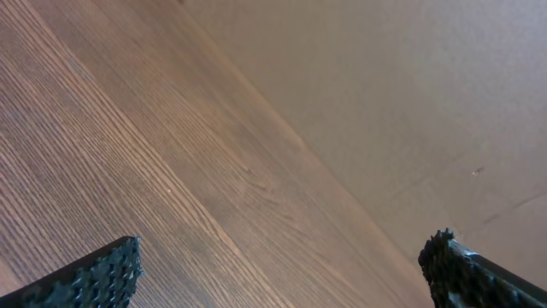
Estimate depth: the surface at (208, 178). (in inches) Answer: about 14in
depth of the surface at (365, 69)
(in inches) Answer: about 22in
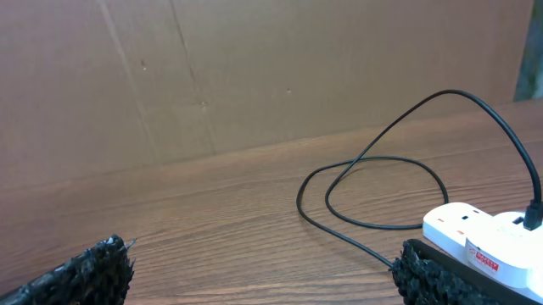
Estimate depth: the surface at (384, 202). (in inches) Answer: about 15in
depth of the surface at (136, 151)
(in inches) Answer: about 26in
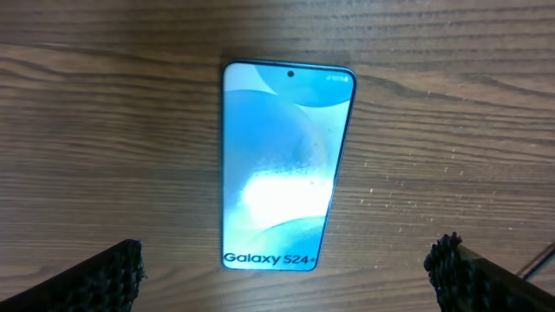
Estimate depth: the surface at (200, 20). (in inches) Answer: about 6in
depth of the surface at (33, 231)
(in inches) Answer: about 8in
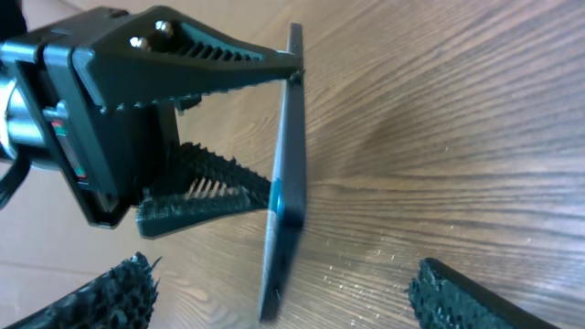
Estimate depth: the surface at (236, 92). (in inches) Answer: about 26in
depth of the surface at (271, 152)
(in inches) Answer: about 17in
